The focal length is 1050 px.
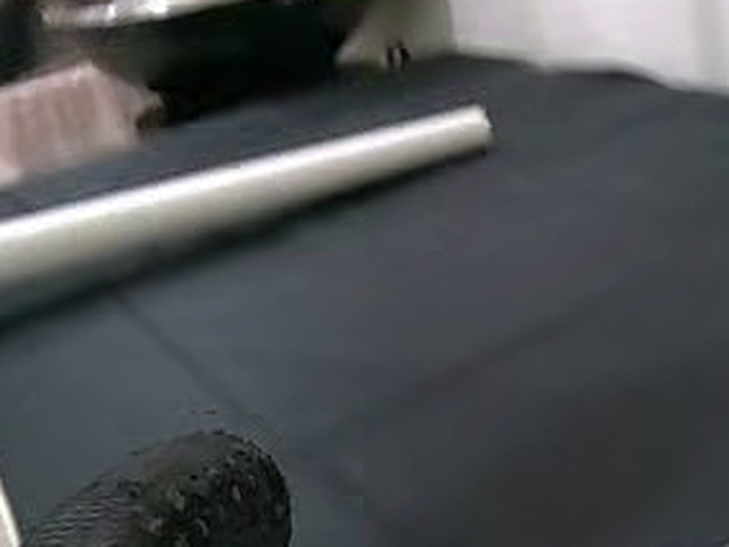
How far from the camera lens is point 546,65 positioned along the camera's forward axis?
3.046 ft

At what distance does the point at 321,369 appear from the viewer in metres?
0.498

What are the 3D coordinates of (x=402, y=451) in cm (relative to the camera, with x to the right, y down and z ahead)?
(1.6, 7.0, 41.4)

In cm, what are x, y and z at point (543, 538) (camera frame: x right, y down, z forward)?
(6.0, 8.8, 34.0)

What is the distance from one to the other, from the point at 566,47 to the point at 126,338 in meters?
0.537

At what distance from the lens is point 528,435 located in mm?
401

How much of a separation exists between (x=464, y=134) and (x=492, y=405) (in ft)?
1.245

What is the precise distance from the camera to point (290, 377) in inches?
19.69

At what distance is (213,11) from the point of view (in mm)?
1094

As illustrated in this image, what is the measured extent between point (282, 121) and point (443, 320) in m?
0.448

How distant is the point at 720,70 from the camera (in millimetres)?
798

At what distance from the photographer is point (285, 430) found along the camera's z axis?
1.489 feet

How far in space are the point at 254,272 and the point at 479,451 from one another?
10.49 inches

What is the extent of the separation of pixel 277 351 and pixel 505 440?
16.1 cm

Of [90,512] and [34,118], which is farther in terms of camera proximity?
[34,118]

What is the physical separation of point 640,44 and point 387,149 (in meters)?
0.261

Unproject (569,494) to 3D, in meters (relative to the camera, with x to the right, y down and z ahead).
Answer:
(0.072, 0.077, 0.358)

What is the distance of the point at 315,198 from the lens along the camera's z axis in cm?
73.4

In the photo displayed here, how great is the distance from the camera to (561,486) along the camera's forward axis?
0.364 m
